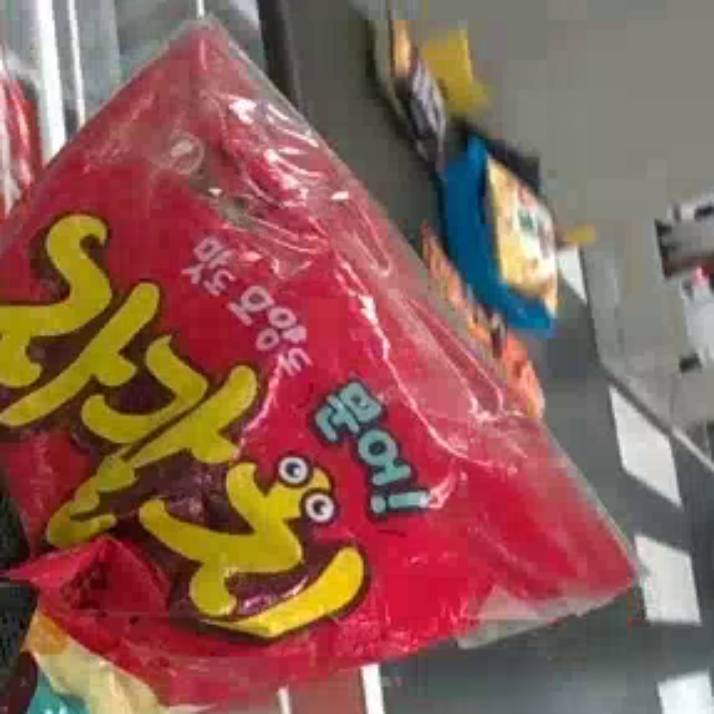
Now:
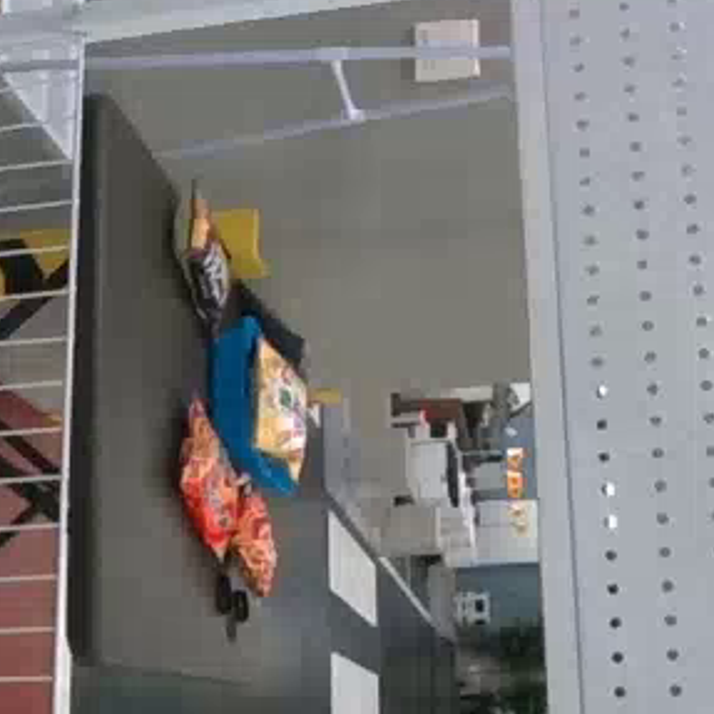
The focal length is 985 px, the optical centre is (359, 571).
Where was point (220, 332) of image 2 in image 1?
[444, 168]
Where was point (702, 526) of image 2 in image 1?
out of view
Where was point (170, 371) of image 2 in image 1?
[395, 212]
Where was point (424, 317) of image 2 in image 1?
[673, 108]
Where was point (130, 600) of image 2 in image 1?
hidden
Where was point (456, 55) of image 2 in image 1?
out of view
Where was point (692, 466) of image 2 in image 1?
out of view
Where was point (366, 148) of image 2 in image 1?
out of view
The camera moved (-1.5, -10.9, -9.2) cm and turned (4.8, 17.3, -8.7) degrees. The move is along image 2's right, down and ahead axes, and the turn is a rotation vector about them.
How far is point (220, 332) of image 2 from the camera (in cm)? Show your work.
Match in image 1: (444, 168)
Lens distortion: small
With the camera's turn undone = (444, 168) rotated by (-4.8, -17.3, 8.7) degrees = (200, 252)
Shift in y = 252 − 332 = -80 px
Pixels from centre = 252 − 571 = -319 px
Depth = (focal length × move down − pixels from centre × move ahead) / shift = (985 × (-10.9) − (-319) × (-9.2)) / (-80) = (-10736.5 − 2934.8) / (-80) = -13671.3 / (-80) = 170.9 cm
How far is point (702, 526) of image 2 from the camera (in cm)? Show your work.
Match in image 1: out of view, so can't triangulate
Depth ≈ 45.2 cm
